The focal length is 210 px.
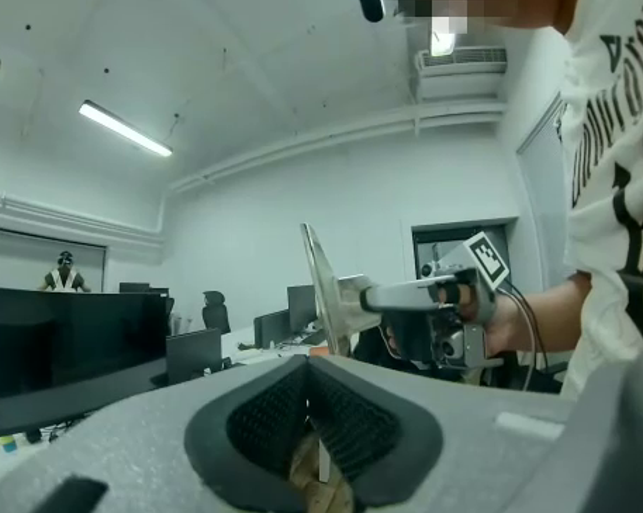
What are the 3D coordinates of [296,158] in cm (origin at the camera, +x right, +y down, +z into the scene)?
(-33.8, -136.5, 275.8)

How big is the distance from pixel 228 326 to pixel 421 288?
7.946 ft

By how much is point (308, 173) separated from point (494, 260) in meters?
2.698

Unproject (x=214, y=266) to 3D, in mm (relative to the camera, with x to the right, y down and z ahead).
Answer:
(-1660, 157, 3066)

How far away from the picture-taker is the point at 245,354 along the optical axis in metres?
1.297

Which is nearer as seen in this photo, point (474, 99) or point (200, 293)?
point (474, 99)

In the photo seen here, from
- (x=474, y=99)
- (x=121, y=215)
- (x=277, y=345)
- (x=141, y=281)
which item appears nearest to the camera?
(x=277, y=345)

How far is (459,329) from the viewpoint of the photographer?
220 millimetres

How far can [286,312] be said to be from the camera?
175.5cm

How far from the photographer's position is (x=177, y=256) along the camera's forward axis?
11.096 ft

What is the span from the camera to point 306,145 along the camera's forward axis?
2.352 m

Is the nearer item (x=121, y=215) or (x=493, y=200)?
(x=493, y=200)

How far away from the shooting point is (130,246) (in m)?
2.927

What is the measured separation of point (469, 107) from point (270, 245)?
2787mm

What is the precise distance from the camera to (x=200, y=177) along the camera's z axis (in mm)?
2846

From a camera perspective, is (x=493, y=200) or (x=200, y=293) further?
(x=200, y=293)

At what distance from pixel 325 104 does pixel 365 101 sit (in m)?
0.508

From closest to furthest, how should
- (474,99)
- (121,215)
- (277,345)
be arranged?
(277,345) < (474,99) < (121,215)

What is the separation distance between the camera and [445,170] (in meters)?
2.122

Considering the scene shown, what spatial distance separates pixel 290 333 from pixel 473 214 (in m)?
2.200

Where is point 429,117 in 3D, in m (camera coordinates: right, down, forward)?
(1.157, -1.454, 1.882)

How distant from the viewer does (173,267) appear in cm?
339.5

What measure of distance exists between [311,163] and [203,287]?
253.0 centimetres
